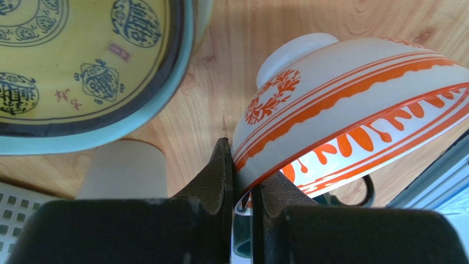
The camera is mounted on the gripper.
Planning a pinch grasp on the red-orange-and-white patterned bowl: how wide is it?
1) 31 mm
2) 78 mm
3) 123 mm
4) 49 mm

2

Which is further off, the small dark yellow-patterned plate or the red-orange-and-white patterned bowl?
1) the red-orange-and-white patterned bowl
2) the small dark yellow-patterned plate

2

